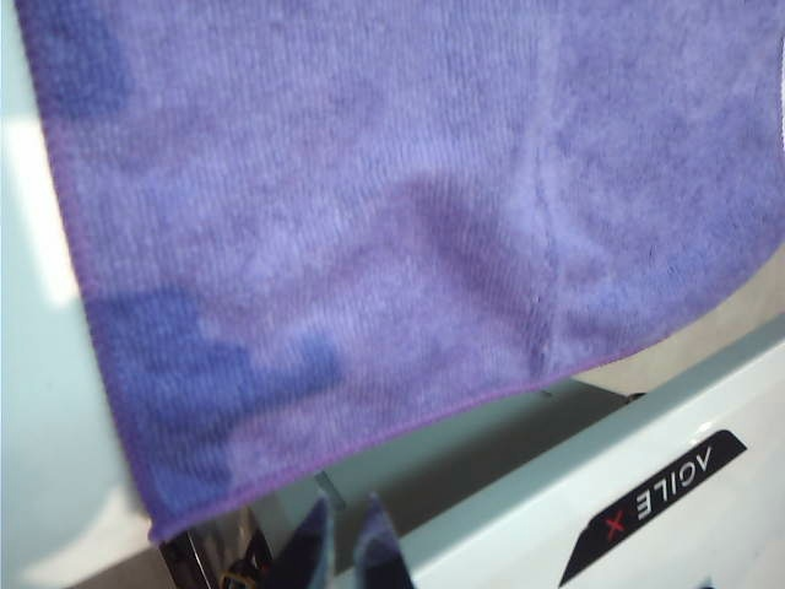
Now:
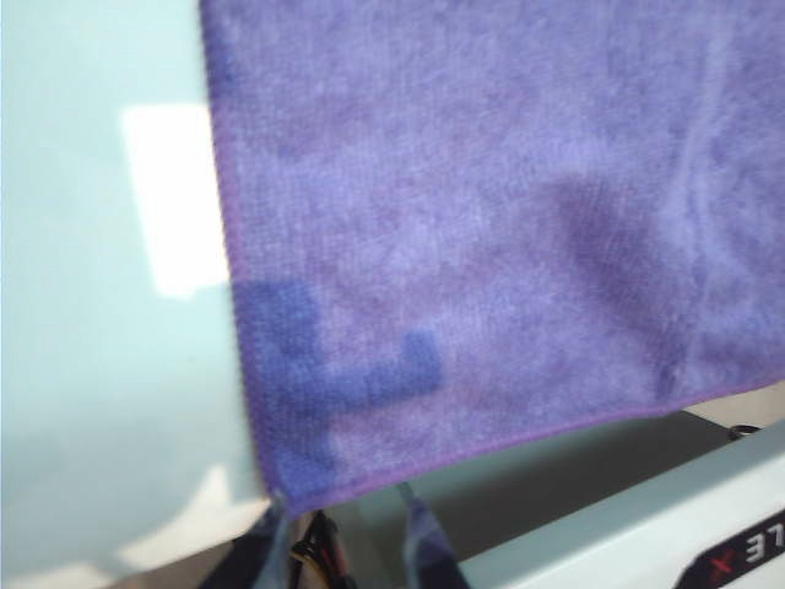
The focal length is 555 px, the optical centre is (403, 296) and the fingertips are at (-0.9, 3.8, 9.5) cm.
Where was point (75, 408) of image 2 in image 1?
out of view
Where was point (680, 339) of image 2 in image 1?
[543, 318]
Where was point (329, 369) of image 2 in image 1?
[199, 382]
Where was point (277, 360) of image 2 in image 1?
[143, 378]
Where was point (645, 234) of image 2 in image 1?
[496, 225]
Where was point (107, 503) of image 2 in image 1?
out of view
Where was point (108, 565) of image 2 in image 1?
out of view
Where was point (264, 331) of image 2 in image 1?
[124, 350]
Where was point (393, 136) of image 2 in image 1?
[241, 146]
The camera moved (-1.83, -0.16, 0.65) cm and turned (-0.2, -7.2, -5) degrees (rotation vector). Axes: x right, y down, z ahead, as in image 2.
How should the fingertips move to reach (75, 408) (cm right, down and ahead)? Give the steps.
Same point in image 1: out of view, so can't triangulate
Depth ≈ 13.7 cm
Right of the camera = (x - centre x) × depth / focal length = (75 - 403) × 13.7 / 555 = -8.1 cm
Down from the camera = (y - centre y) × depth / focal length = (408 - 296) × 13.7 / 555 = 2.8 cm
Offset = (right, down, depth) - fingertips = (-8.1, 2.8, 13.7) - (-0.9, 3.8, 9.5) = (-7.2, -1.0, 4.2) cm
Is that point where the fingertips would close? no
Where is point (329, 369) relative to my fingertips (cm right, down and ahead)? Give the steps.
Same point in image 1: (199, 382)
Lens distortion: small
Corrected for the turn = (199, 382) rotated by (0.2, 7.2, 5) degrees = (269, 362)
Parallax in x = 269 - 329 = -60 px
Pixels from centre = 269 - 403 = -134 px
Depth = (focal length × move right - pixels from centre × move ahead) / parallax = (555 × (-1.83) - (-134) × 0.65) / (-60) = (-1015.65 - (-87.1)) / (-60) = -928.55 / (-60) = 15.5 cm
Right of the camera = (x - centre x) × depth / focal length = (329 - 403) × 15.5 / 555 = -2.1 cm
Down from the camera = (y - centre y) × depth / focal length = (369 - 296) × 15.5 / 555 = 2.0 cm
Offset = (right, down, depth) - fingertips = (-2.1, 2.0, 15.5) - (-0.9, 3.8, 9.5) = (-1.2, -1.8, 6.0) cm
Is that point where the fingertips would close? no
